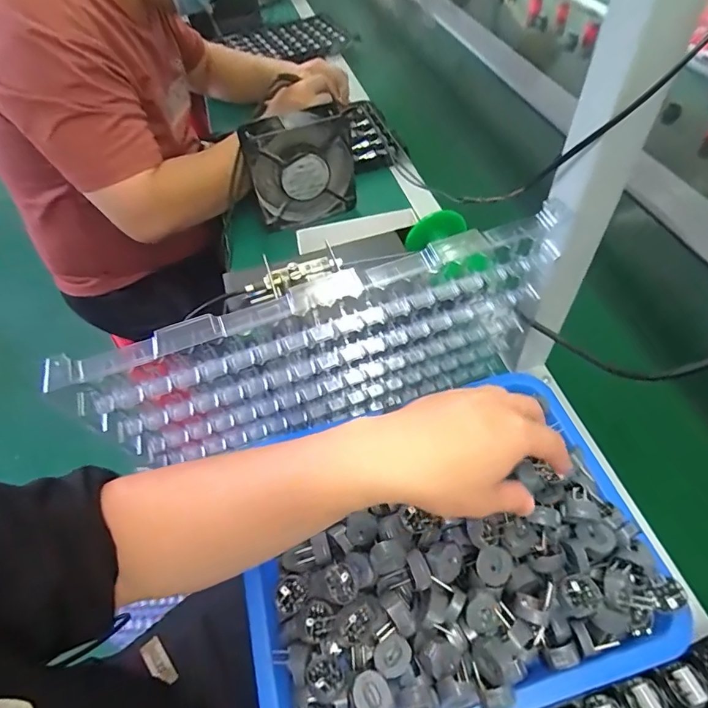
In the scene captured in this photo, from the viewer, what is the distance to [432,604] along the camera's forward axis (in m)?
0.34

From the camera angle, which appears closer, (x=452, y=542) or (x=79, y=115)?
(x=452, y=542)

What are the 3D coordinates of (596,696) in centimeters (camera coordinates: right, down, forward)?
(17.8, 25.2, 34.0)

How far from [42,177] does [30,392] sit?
1288 mm

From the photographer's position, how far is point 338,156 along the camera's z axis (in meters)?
0.67

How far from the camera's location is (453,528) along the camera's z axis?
0.37 meters

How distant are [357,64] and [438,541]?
124.4 cm

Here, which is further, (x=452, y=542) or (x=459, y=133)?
(x=459, y=133)

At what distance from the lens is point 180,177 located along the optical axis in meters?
0.64

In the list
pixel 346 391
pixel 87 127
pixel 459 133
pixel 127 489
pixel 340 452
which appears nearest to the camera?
pixel 340 452

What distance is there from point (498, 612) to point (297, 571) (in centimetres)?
16.0

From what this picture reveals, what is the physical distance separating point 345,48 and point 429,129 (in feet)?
1.61

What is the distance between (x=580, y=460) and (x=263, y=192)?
54.8 centimetres

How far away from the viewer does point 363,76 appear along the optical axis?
1.25 metres

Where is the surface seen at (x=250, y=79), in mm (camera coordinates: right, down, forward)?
(-226, -597, 1003)

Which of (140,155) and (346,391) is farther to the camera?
(140,155)

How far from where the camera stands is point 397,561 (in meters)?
0.36

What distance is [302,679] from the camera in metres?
0.34

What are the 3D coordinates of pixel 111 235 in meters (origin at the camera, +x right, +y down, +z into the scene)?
(-0.398, -0.194, 0.757)

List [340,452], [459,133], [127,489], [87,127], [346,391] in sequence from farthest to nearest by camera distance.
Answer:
[459,133], [87,127], [346,391], [127,489], [340,452]

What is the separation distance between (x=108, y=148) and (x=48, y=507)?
455 millimetres

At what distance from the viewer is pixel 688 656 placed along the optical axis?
0.34m

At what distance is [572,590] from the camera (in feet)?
1.11
